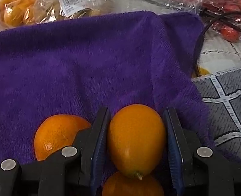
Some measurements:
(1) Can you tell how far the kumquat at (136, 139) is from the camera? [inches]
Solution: 3.8 inches
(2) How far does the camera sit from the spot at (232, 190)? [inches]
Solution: 2.3 inches
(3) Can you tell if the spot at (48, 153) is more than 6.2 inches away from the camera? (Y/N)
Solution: N
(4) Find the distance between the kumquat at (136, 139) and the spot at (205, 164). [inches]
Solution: 1.4 inches
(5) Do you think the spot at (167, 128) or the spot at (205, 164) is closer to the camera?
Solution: the spot at (205, 164)
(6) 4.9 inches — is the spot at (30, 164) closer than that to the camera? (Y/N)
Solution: Y
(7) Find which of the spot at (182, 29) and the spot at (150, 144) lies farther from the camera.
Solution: the spot at (182, 29)
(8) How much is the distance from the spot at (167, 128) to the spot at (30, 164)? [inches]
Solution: 2.7 inches
